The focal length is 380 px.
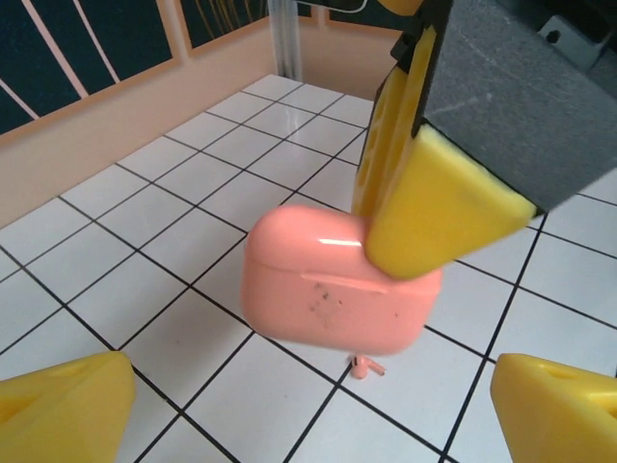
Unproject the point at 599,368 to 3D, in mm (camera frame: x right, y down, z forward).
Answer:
(264, 122, 341)

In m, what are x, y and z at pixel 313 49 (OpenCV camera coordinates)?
(0.015, -0.390, 0.805)

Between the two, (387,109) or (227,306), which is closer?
(387,109)

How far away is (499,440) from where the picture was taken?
30.5cm

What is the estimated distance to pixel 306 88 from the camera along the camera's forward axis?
778 millimetres

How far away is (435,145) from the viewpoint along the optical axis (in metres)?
0.084

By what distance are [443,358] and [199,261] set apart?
0.291 m

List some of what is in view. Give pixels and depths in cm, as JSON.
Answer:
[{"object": "case", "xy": [328, 289], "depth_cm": 10.7}, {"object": "earbud", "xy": [367, 366], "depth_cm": 34.8}]

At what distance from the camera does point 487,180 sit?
0.278 feet

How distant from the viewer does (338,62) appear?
0.789 m

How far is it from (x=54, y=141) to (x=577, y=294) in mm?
687

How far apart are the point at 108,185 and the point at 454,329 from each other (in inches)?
20.56

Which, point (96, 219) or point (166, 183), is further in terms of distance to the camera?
point (166, 183)

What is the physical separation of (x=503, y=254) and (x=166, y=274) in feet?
1.298

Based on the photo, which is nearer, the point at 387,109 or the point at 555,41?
the point at 555,41

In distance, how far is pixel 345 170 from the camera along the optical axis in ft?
1.880

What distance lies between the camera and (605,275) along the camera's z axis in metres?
0.412

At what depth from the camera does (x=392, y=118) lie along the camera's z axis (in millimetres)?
125
